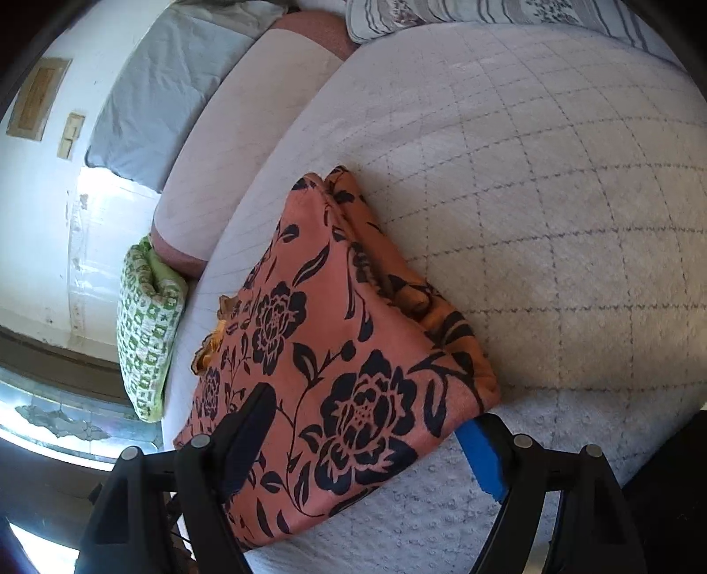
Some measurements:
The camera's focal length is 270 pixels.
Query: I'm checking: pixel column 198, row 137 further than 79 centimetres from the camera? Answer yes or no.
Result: no
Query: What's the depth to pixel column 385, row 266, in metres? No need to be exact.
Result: around 0.15 metres
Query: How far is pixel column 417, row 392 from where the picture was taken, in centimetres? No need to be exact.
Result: around 11 centimetres
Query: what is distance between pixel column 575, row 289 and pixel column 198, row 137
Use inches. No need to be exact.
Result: around 30 inches
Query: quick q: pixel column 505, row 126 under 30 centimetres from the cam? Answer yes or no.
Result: yes
